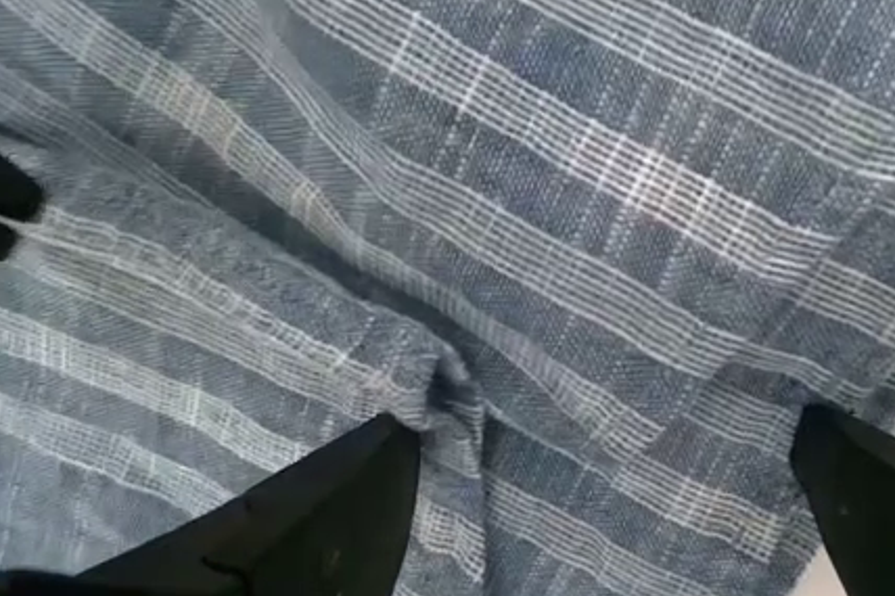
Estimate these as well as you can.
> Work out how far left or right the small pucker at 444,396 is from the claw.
Approximately 2.7 cm left.
